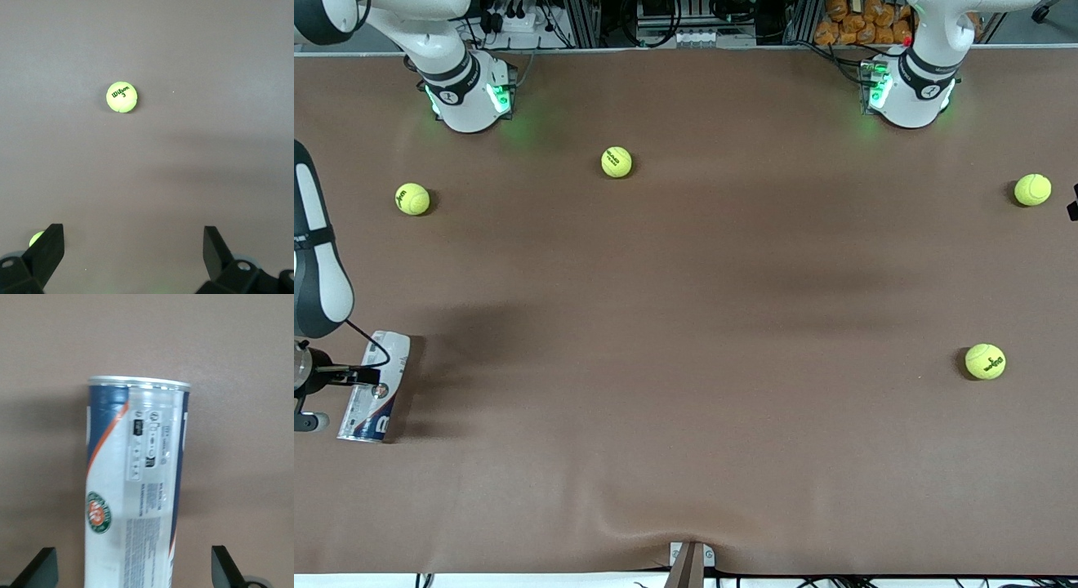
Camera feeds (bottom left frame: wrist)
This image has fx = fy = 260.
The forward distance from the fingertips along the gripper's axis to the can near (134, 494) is 0.8 centimeters.
